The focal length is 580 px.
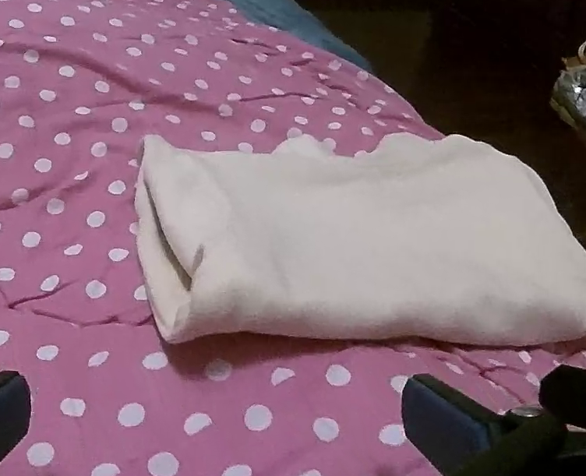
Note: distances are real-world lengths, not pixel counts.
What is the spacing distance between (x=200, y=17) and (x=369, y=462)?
0.53 m

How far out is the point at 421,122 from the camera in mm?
451

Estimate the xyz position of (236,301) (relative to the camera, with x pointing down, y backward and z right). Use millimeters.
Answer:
(22, -197, -19)

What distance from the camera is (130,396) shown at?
202 millimetres

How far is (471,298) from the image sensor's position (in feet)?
0.84

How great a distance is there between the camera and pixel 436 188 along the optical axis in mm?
339

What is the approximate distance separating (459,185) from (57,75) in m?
0.26

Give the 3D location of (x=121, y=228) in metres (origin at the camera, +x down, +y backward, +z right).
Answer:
(-0.005, -0.289, -0.088)

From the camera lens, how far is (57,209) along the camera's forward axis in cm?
28.7

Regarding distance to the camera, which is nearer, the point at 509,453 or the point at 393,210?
the point at 509,453

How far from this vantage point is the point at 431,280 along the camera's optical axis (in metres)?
0.26

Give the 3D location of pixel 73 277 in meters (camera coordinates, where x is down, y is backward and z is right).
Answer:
(0.019, -0.256, -0.102)

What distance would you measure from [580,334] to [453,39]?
8.003 ft

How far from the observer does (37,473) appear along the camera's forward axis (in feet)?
0.56

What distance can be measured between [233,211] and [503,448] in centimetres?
18.1

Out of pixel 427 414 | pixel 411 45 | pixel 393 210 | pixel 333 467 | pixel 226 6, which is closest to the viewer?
pixel 427 414

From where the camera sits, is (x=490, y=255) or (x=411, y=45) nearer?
(x=490, y=255)

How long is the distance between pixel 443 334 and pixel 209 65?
0.846 ft

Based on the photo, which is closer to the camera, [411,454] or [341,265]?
[411,454]

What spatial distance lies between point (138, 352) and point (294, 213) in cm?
10.4

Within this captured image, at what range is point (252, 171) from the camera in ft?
1.02

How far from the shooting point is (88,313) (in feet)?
0.78

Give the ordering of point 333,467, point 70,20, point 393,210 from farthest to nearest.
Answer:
point 70,20
point 393,210
point 333,467
